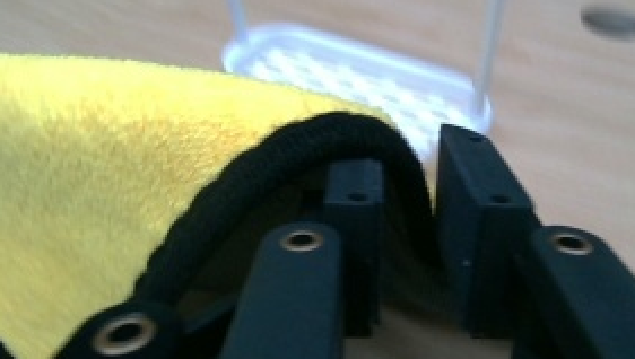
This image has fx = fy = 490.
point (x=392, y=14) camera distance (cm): 38.6
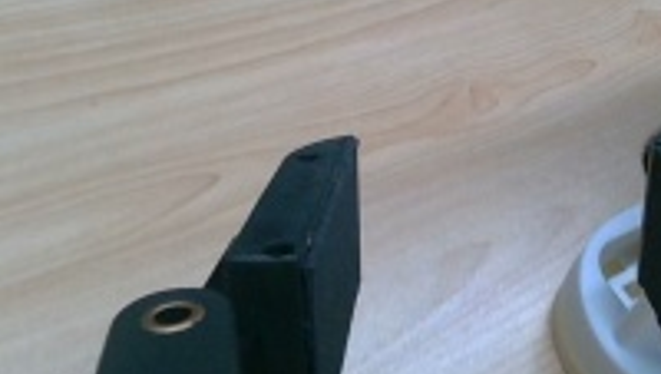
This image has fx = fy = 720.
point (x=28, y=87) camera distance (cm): 26.9
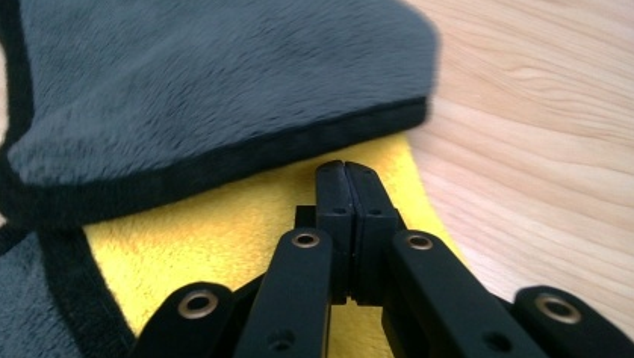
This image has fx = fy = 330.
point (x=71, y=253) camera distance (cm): 8.1
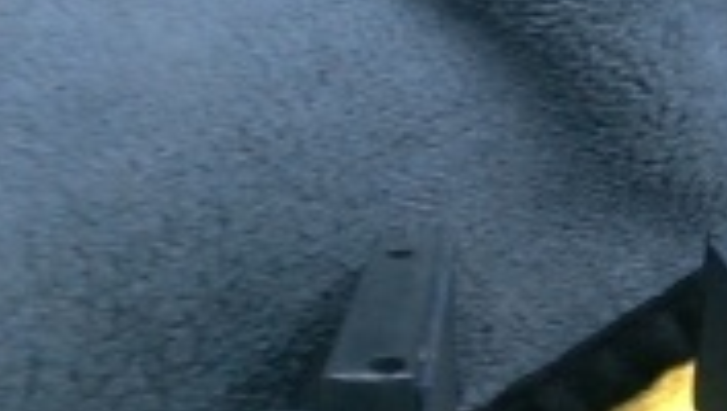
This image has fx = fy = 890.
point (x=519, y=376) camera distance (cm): 10.4
